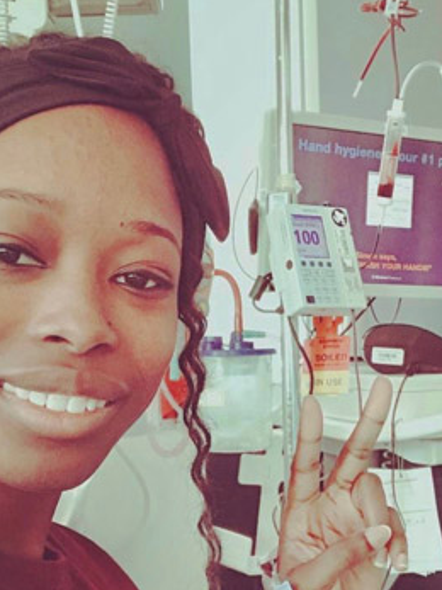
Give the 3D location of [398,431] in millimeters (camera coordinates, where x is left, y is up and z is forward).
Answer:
(-240, -184, 1069)

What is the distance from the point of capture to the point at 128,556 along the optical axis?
27.0 inches

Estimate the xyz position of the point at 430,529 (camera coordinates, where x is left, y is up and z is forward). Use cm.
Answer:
(-26, -29, 98)

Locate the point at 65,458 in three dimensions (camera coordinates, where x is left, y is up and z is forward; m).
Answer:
(0.10, -0.11, 0.53)

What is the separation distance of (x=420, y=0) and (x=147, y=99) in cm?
153

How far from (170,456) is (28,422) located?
0.21 metres

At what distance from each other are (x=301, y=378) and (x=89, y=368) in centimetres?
34

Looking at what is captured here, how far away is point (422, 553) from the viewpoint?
97cm

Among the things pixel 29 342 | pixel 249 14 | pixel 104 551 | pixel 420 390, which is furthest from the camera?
pixel 420 390

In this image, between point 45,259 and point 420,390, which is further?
point 420,390

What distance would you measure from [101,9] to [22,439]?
414 millimetres

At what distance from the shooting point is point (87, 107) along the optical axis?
0.54m

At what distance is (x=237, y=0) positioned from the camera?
830mm

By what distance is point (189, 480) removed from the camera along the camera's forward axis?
72cm

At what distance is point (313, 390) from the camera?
828 mm

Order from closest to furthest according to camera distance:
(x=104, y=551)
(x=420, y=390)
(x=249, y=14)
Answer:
(x=104, y=551) < (x=249, y=14) < (x=420, y=390)

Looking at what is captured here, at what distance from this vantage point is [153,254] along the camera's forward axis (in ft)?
1.84

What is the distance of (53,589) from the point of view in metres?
0.56

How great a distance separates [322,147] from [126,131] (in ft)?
2.68

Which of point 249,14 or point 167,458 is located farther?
point 249,14

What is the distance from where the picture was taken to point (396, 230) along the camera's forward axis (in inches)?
57.2

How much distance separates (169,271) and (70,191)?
0.09 metres

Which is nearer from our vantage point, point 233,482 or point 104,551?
point 104,551
